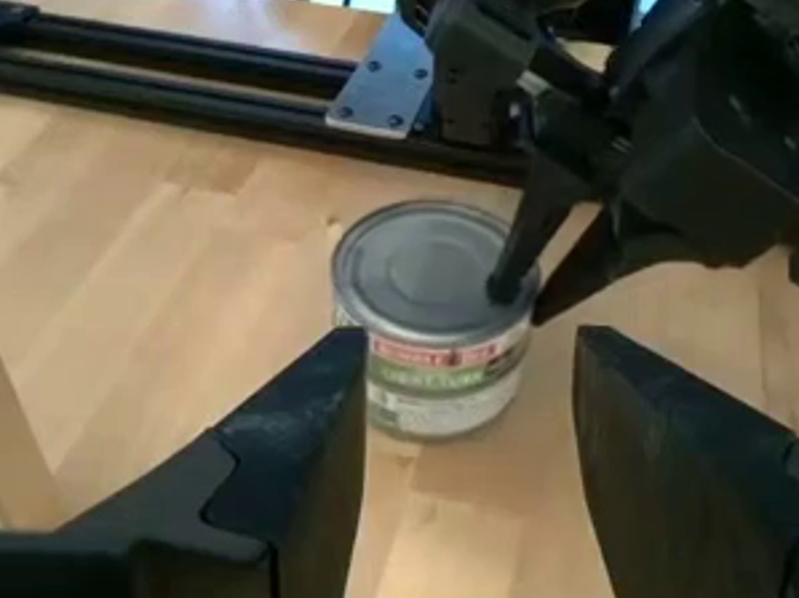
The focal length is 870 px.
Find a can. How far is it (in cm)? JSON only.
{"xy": [418, 252], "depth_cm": 34.2}
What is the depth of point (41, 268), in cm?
43.5
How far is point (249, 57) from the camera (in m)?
0.57
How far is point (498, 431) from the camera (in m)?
0.36
